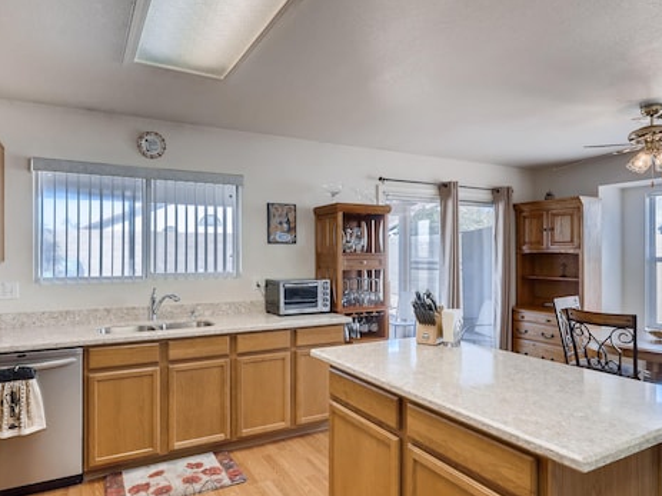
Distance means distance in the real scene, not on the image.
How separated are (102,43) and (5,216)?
1.59 m

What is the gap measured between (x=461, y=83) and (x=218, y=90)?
62.1 inches

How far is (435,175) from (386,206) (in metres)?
1.21

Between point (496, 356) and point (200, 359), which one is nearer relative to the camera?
point (496, 356)

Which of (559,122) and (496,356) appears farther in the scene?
(559,122)

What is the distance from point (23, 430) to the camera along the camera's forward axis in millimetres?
2397

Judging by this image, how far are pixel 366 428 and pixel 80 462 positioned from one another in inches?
76.6

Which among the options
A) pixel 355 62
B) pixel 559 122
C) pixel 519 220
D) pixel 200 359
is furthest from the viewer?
pixel 519 220

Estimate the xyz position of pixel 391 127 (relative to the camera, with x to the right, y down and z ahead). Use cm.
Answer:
(52, -105, 387)

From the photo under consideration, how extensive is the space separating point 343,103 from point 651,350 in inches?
107

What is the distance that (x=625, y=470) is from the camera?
1400 mm

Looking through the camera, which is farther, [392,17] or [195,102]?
[195,102]

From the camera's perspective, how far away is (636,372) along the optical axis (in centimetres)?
291

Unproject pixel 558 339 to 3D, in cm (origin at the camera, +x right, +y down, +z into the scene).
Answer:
(247, 100, 484)

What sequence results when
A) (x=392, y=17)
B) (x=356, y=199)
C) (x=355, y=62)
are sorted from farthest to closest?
(x=356, y=199)
(x=355, y=62)
(x=392, y=17)

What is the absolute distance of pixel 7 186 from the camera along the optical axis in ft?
9.95

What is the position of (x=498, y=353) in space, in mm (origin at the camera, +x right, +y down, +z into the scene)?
(873, 556, 2322)

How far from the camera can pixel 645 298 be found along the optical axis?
5.06m

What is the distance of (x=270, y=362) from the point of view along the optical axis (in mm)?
3332

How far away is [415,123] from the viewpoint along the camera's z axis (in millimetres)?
3742

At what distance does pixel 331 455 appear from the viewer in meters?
2.22

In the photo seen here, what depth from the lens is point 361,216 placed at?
14.1 ft

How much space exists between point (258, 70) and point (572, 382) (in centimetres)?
227
